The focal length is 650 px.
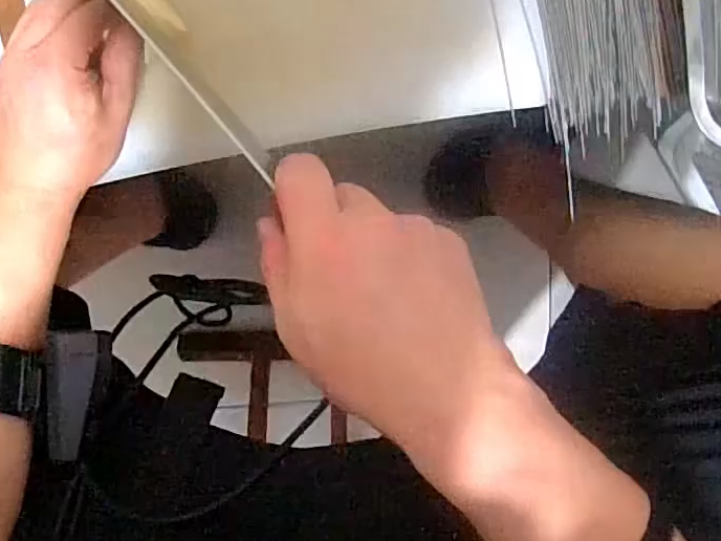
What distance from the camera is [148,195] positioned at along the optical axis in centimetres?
60.5

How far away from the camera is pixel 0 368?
0.281 meters

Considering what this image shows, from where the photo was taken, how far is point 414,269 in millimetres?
259

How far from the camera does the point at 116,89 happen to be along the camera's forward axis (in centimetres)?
31.4

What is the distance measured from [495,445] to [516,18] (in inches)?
10.46

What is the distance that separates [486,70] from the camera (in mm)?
383

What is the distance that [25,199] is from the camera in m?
0.295

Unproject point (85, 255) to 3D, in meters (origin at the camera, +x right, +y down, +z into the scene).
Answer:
(-0.254, -0.016, 0.559)

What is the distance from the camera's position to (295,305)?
258 millimetres

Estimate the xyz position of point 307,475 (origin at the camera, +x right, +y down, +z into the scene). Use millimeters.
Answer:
(-28, 115, 350)

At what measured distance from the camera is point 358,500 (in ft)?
1.113

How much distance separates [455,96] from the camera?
0.386 meters

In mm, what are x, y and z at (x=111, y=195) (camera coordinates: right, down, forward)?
(-229, -72, 565)
